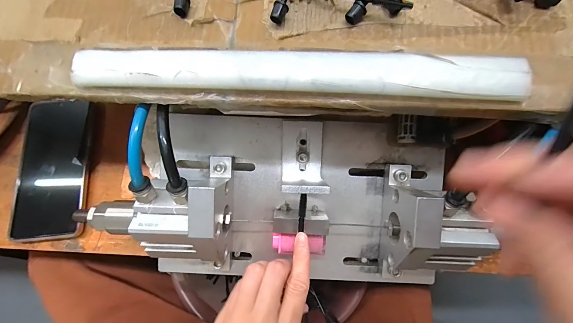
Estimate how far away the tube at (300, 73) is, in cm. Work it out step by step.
Endpoints: (73, 62), (530, 79)
Real span ≈ 29.5 cm
Span in pixels = √((530 - 73)² + (79 - 62)²) = 457 px
Focal length ≈ 270 px
Depth = focal length × real span / span in pixels = 270 × 29.5 / 457 = 17.4 cm
